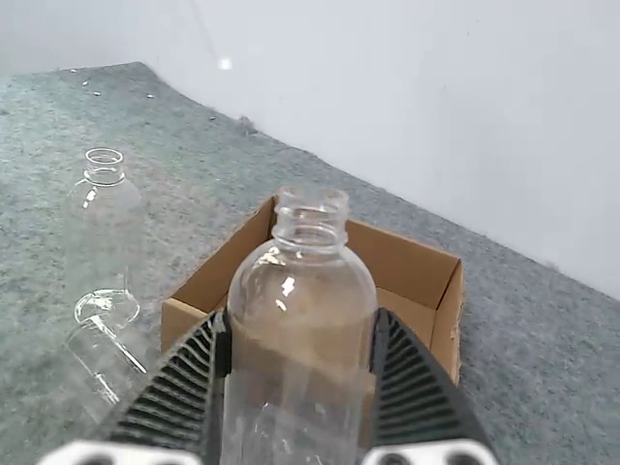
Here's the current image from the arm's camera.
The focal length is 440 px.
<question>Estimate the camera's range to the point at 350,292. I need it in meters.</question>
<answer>roughly 0.123m</answer>
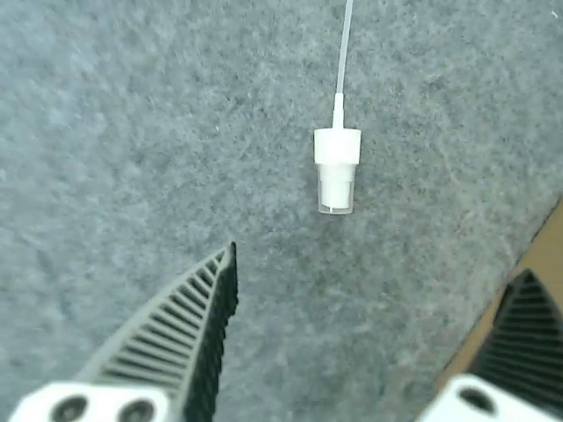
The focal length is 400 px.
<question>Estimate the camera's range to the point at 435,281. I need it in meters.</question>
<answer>roughly 0.230m</answer>
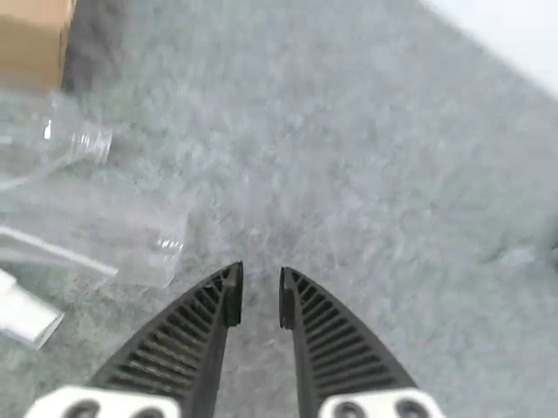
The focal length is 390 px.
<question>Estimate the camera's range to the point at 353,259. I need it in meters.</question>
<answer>roughly 0.270m</answer>
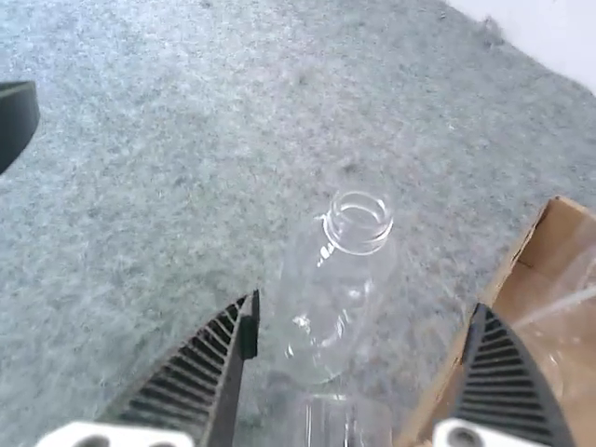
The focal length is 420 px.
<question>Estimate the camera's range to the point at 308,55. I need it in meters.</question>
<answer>roughly 0.356m</answer>
